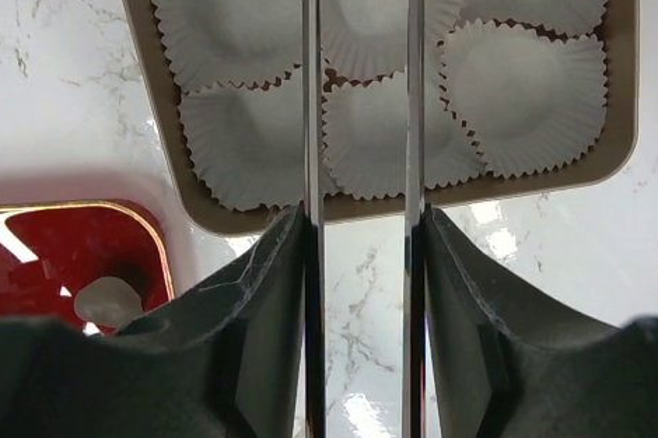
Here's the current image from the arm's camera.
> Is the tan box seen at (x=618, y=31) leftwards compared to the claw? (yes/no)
no
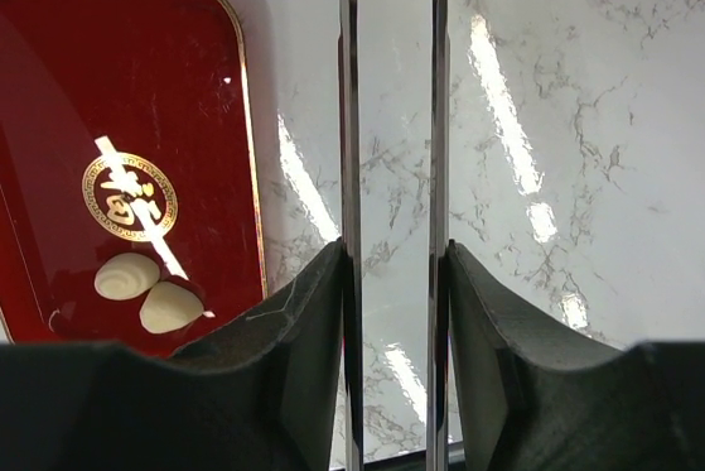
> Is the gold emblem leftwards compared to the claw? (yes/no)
yes
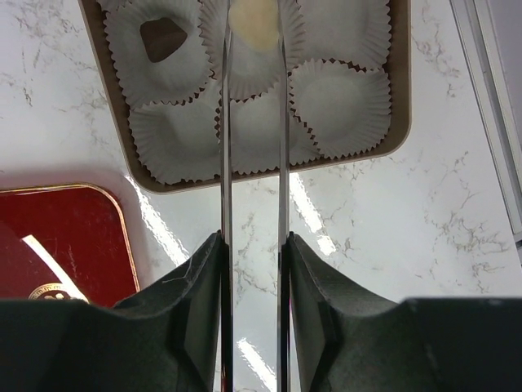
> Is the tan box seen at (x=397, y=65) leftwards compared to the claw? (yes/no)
no
